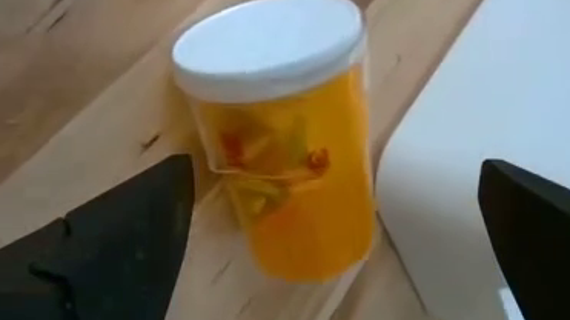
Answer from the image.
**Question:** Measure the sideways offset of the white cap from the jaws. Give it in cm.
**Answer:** left by 1.4 cm

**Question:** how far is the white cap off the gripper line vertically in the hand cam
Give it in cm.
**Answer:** up by 3.0 cm

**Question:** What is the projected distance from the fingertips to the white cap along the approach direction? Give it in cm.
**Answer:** 0.9 cm

